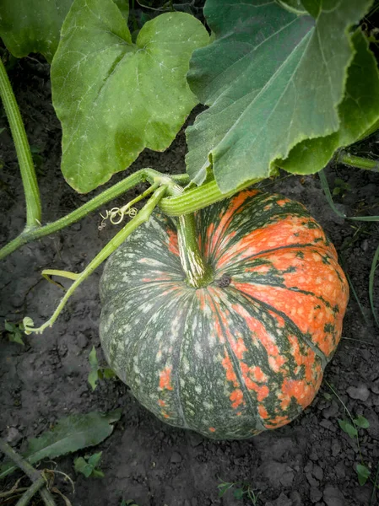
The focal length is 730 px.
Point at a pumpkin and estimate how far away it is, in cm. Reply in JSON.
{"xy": [228, 318], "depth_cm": 70.9}
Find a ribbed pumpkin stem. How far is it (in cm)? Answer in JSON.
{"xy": [192, 254], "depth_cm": 73.6}
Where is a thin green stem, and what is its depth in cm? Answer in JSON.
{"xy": [105, 255], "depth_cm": 66.6}
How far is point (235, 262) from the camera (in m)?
0.753
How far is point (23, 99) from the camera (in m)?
0.991
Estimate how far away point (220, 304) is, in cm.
71.9
